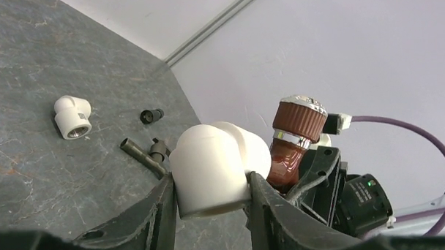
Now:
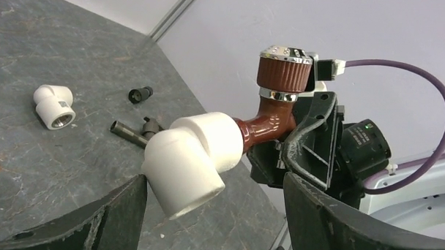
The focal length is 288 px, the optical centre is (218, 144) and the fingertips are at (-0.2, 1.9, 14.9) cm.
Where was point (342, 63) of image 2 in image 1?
[348, 118]
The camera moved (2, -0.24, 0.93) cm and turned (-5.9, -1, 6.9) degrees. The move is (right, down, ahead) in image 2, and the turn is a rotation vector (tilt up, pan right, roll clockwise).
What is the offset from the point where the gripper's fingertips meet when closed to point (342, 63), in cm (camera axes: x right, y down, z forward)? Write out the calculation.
Same point in image 1: (348, 118)
Lens distortion: small
With the camera's turn undone = (348, 118) rotated by (5.9, 1, -6.9) degrees = (350, 71)
Parallax in x = 350 - 342 = 8 px, too small to triangulate
Depth by eye ~ 32.9 cm
Right of the camera ~ 14.2 cm
Down from the camera ~ -9.4 cm
Offset = (right, down, depth) - fingertips = (14.2, -9.4, 32.9) - (-0.2, 1.9, 14.9) = (14.4, -11.3, 18.0) cm
Between the fingers? no
